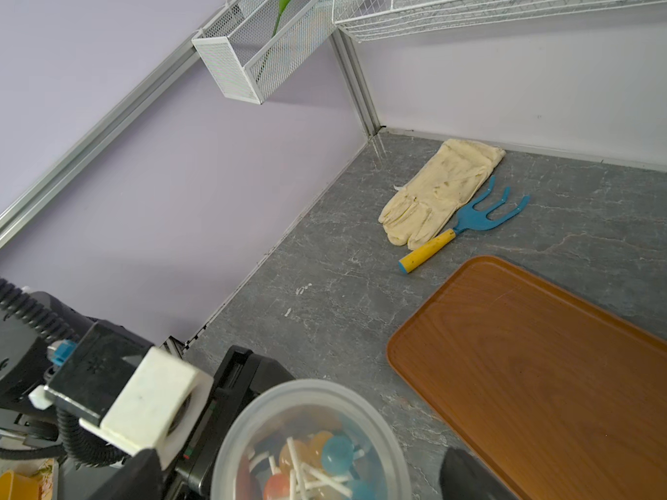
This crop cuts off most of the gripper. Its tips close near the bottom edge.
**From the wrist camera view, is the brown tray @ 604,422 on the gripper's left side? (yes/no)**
No

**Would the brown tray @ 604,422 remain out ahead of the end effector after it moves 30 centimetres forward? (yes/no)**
No

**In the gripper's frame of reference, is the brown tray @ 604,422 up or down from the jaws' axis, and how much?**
18.8 centimetres down

